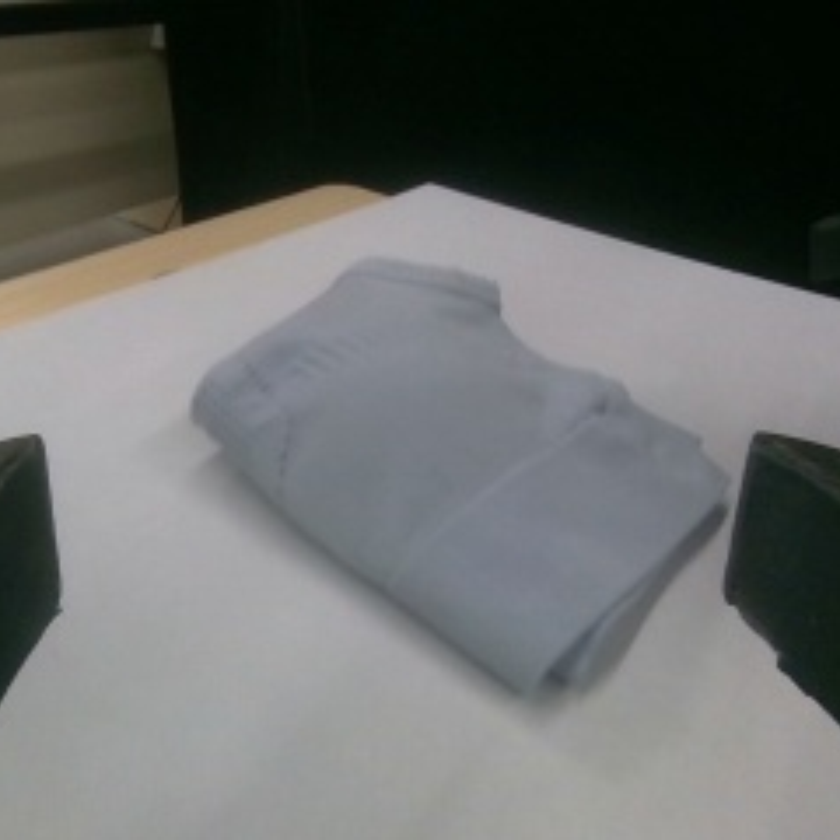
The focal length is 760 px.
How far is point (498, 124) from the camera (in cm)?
110.4
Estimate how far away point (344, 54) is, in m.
1.31
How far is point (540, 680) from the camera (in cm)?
23.3
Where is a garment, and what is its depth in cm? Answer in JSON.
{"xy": [453, 460], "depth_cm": 25.8}
